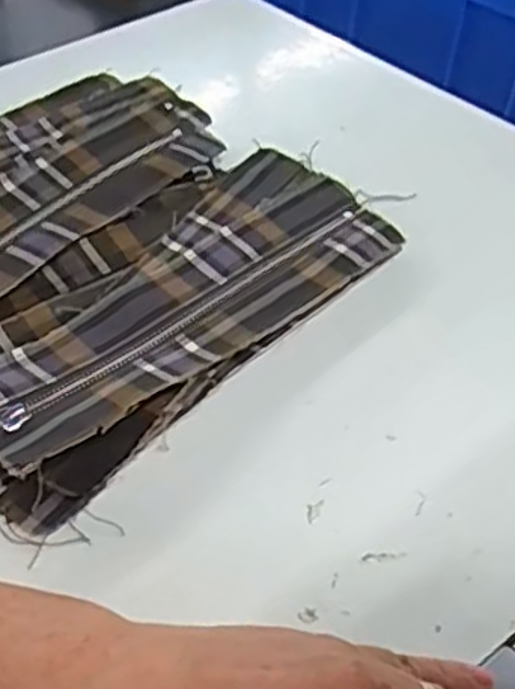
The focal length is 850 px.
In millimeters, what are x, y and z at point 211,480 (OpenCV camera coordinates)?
(-20, 59, 364)

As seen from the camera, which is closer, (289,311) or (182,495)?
(182,495)

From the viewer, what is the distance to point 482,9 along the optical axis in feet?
3.257

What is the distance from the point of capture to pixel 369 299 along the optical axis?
1.520 ft

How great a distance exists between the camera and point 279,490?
36.4 cm

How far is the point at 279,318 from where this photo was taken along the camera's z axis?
0.423m

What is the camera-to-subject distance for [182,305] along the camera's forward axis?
0.419m

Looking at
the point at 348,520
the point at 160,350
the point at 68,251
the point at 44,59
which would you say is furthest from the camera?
the point at 44,59

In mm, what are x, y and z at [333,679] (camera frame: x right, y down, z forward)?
(23, 102, 253)

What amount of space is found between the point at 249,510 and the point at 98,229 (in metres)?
0.197

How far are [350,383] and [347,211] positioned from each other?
0.117m

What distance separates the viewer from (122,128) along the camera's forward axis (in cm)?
54.2

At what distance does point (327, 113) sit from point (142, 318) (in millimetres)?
255

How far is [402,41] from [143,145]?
25.37 inches

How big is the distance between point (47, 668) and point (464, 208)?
1.286 feet

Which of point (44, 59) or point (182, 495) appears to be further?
point (44, 59)

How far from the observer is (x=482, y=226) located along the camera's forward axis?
0.526 m

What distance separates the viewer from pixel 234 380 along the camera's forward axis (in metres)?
0.409

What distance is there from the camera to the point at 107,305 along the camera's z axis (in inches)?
16.21

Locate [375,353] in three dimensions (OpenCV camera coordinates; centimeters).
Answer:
(5.8, 0.5, 43.4)

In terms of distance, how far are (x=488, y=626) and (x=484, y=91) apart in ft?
2.712

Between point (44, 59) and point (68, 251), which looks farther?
point (44, 59)

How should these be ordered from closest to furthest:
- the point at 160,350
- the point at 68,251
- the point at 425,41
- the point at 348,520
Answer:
the point at 348,520
the point at 160,350
the point at 68,251
the point at 425,41
